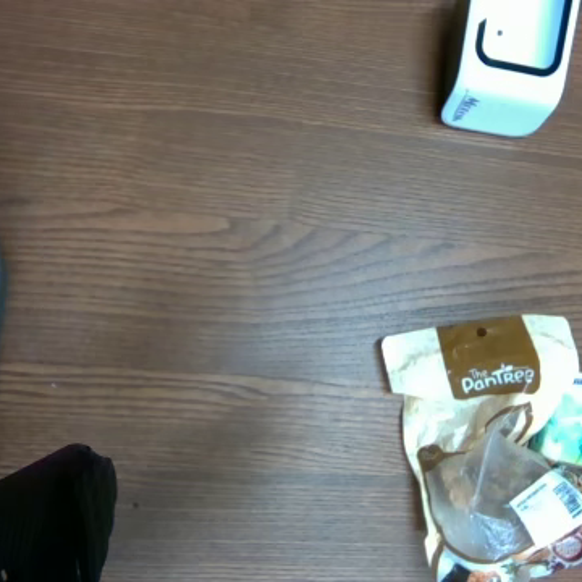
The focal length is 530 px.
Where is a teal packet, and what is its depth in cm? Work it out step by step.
Position in the image: (568, 442)
Edge pixels: (563, 461), (581, 374)
Size in pixels = sqrt((581 - 563)**2 + (461 - 374)**2) = 89 px
True size ~ 7.2 cm
Depth = focal length * true size / size in pixels = 530 * 7.2 / 89 = 42.9 cm
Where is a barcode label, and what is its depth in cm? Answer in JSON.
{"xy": [553, 508], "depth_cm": 36.9}
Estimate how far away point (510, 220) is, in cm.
46.5
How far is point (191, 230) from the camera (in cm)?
41.4
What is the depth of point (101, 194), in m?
0.405
